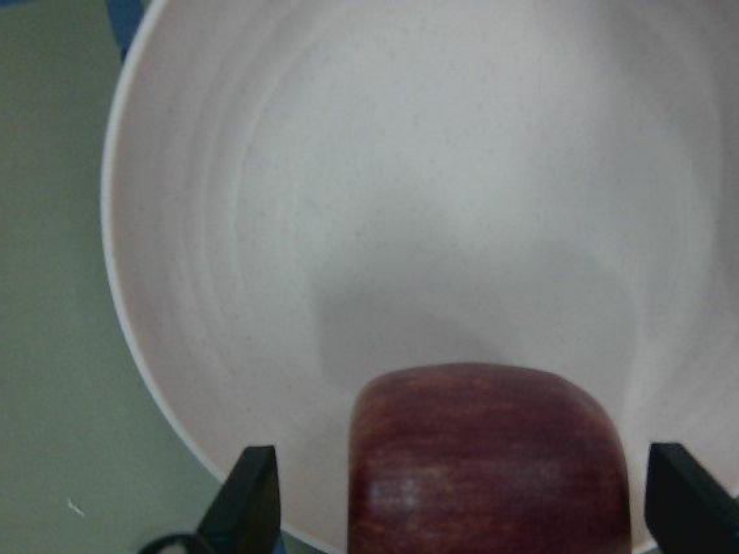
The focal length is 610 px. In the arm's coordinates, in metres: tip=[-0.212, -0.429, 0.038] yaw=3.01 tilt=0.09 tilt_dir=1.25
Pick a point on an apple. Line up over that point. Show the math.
Apple: at (489, 511)
Going straight down, the gripper lands at: (460, 460)
Gap right in the picture ≈ 0.004 m
Gap up in the picture ≈ 0.011 m, after correcting for the viewing angle (in raw pixels, the point is below the landing spot)
Picture right, in the arm's axes = (cos(yaw), sin(yaw)) = (cos(3.01), sin(3.01)) = (-0.991, 0.131)
Picture up, in the arm's axes = (-sin(yaw), cos(yaw)) = (-0.131, -0.991)
Move = gap right × picture right + gap up × picture up = 0.004 × (-0.991, 0.131) + 0.011 × (-0.131, -0.991) = (-0.005, -0.010) m
Goal = tip + move = (-0.212, -0.429) + (-0.005, -0.010) = (-0.217, -0.439) m
Distance to move = √((-0.005)² + (-0.010)²) = 0.011 m
Lined up to begin with (within 0.02 m)? 0.011 < 0.02, so yes
